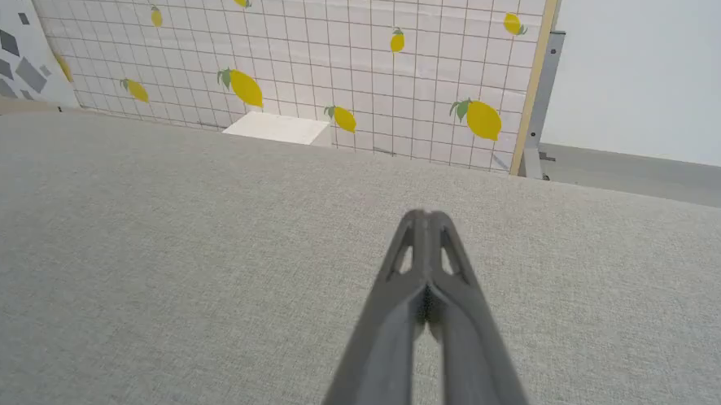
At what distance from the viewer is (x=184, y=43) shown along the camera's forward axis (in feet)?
3.38

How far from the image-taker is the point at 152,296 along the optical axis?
0.949ft

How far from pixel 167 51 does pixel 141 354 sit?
100.1 cm

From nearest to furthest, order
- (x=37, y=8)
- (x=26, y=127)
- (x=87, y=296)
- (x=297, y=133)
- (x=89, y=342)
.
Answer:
(x=89, y=342), (x=87, y=296), (x=26, y=127), (x=297, y=133), (x=37, y=8)

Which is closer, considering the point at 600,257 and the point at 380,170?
the point at 600,257

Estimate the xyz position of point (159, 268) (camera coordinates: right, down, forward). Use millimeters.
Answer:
(-144, 48, 311)

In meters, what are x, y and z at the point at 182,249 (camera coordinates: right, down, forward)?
(-0.134, 0.035, 0.326)

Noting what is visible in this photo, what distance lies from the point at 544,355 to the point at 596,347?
0.118ft

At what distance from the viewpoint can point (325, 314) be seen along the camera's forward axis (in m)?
0.27

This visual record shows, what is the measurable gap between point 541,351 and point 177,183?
34.7 cm

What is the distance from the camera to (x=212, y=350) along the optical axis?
255 mm

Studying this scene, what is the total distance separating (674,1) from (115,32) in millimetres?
1341

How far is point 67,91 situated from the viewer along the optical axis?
1261 mm

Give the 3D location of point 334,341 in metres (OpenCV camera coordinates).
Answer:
(-0.015, 0.085, 0.255)

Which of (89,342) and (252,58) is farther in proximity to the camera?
(252,58)

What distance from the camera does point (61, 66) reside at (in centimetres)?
120.7

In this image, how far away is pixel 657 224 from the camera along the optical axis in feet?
1.13

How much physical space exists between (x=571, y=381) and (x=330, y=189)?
254 millimetres

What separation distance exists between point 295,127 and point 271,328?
0.80 m

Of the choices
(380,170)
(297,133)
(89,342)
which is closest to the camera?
(89,342)

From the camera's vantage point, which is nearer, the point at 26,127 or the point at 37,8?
the point at 26,127

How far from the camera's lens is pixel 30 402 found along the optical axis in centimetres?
23.7

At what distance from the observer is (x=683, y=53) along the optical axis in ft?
2.67
